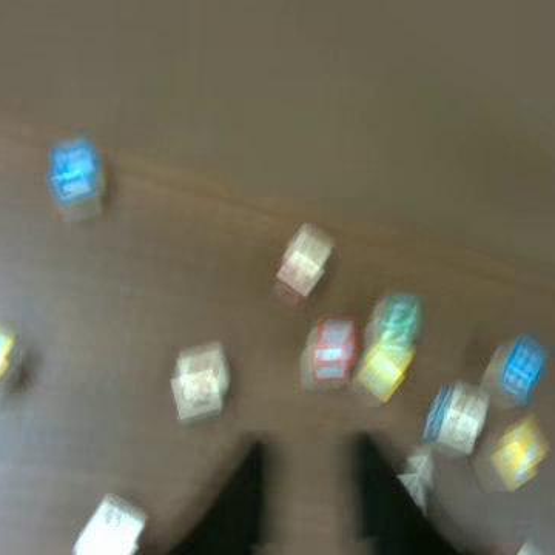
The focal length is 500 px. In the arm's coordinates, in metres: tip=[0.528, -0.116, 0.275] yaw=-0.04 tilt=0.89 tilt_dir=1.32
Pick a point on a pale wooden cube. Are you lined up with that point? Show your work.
Pale wooden cube: at (113, 529)
Where the gripper would land if lowered vertically: (211, 484)
Gap right in the picture ≈ -0.058 m
Gap up in the picture ≈ -0.027 m
Picture right, in the arm's axes = (cos(yaw), sin(yaw)) = (cos(-0.04), sin(-0.04)) = (0.999, -0.040)
Picture up, in the arm's axes = (-sin(yaw), cos(yaw)) = (0.040, 0.999)
Move = gap right · picture right + gap up · picture up = -0.058 · (0.999, -0.040) + (-0.027) · (0.040, 0.999) = (-0.059, -0.025) m
New position = tip + move = (0.528, -0.116) + (-0.059, -0.025) = (0.469, -0.141) m
Distance to move = √((-0.059)² + (-0.025)²) = 0.064 m
Lined up (within 0.02 m)? 0.064 ≥ 0.02, so no
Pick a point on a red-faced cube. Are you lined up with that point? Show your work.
Red-faced cube: at (329, 352)
Where the gripper would land if lowered vertically: (211, 484)
Gap right in the picture ≈ 0.079 m
Gap up in the picture ≈ 0.095 m
Picture right, in the arm's axes = (cos(yaw), sin(yaw)) = (cos(-0.04), sin(-0.04)) = (0.999, -0.040)
Picture up, in the arm's axes = (-sin(yaw), cos(yaw)) = (0.040, 0.999)
Move = gap right · picture right + gap up · picture up = 0.079 · (0.999, -0.040) + 0.095 · (0.040, 0.999) = (0.083, 0.092) m
New position = tip + move = (0.528, -0.116) + (0.083, 0.092) = (0.611, -0.024) m
Distance to move = √(0.083² + 0.092²) = 0.124 m
Lined up (within 0.02 m)? 0.124 ≥ 0.02, so no
